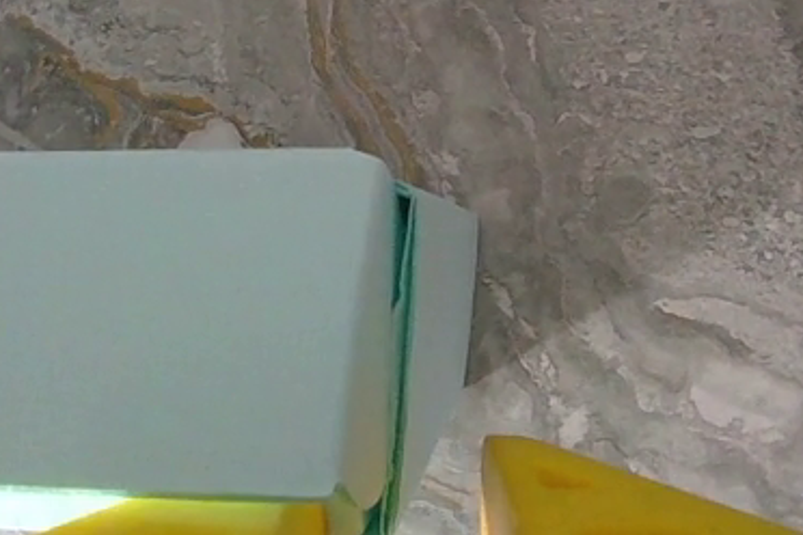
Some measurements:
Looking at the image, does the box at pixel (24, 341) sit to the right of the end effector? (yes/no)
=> No
